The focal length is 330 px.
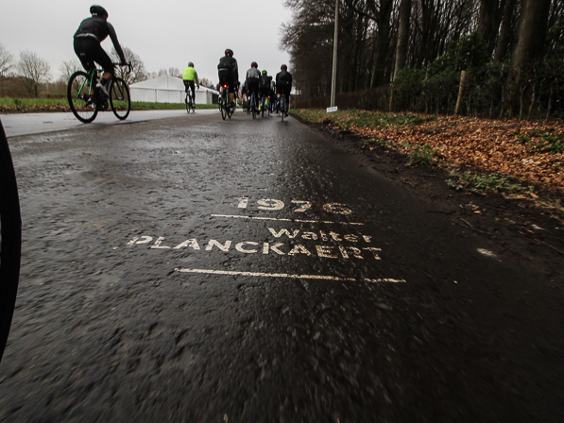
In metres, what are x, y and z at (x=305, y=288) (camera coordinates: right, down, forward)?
(0.10, 0.32, 1.38)

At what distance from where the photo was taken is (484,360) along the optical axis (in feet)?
3.42

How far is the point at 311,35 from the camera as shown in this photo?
27.1m

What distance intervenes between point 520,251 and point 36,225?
2.75m

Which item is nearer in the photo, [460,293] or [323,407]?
[323,407]

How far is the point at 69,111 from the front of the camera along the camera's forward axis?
40.5 feet

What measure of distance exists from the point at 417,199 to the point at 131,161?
3.02 metres

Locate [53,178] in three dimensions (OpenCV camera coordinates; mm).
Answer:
(-1933, -275, 2751)

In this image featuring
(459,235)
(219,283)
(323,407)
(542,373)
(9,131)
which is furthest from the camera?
(9,131)

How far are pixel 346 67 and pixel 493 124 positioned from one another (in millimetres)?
30492

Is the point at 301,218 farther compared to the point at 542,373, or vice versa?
the point at 301,218

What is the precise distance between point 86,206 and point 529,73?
10039mm

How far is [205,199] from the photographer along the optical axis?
251cm

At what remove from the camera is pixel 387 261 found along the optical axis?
5.57 ft

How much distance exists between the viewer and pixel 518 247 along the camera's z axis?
199cm

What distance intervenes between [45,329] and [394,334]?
112 centimetres

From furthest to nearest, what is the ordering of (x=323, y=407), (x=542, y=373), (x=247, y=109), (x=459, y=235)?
(x=247, y=109)
(x=459, y=235)
(x=542, y=373)
(x=323, y=407)

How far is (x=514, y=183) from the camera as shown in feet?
11.3

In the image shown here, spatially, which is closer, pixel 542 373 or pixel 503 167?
pixel 542 373

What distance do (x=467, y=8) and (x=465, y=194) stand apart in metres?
38.3

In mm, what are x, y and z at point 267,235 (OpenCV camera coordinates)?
(-83, 140, 1907)

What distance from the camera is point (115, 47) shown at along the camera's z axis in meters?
7.35

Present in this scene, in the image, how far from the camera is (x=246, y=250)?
5.54ft
